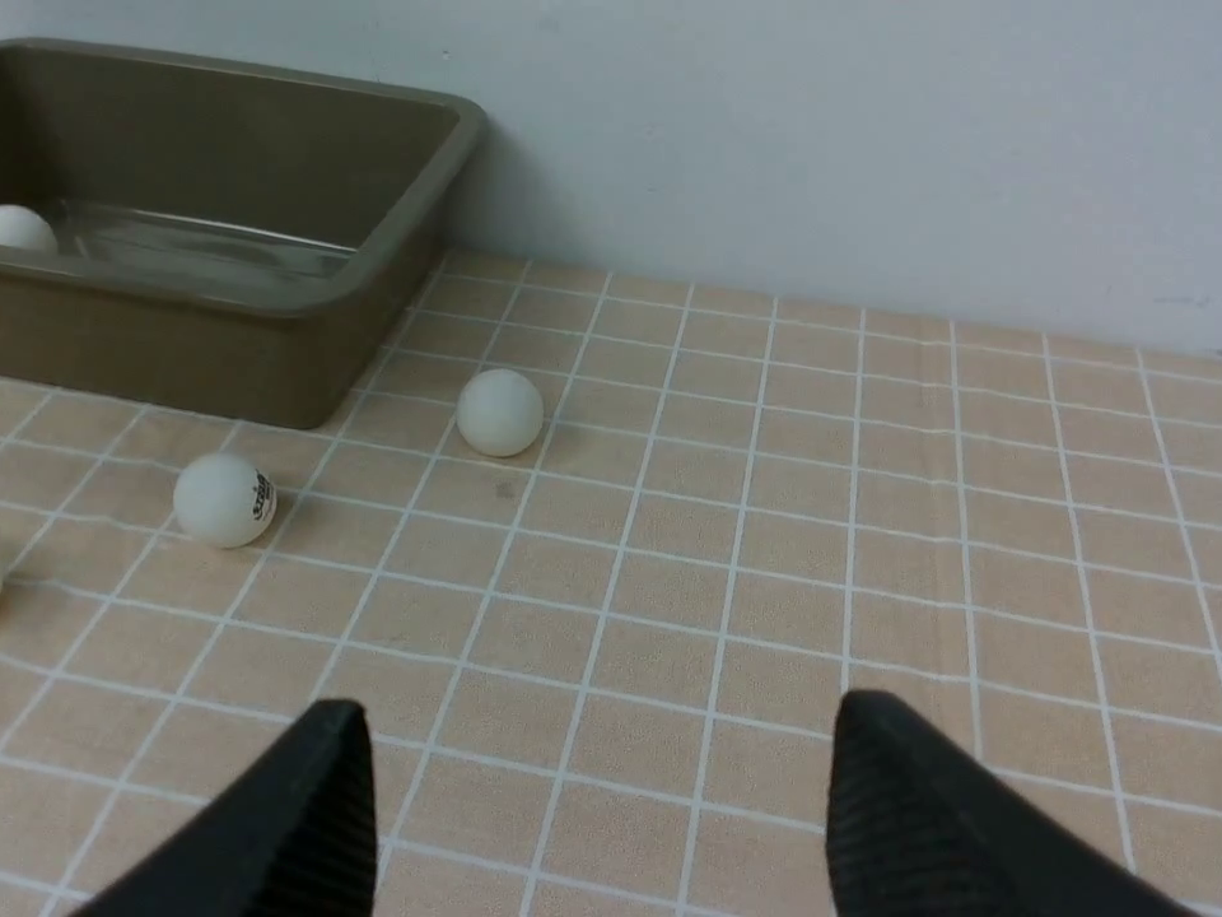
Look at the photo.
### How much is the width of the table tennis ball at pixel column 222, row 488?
I'd estimate 0.039 m.

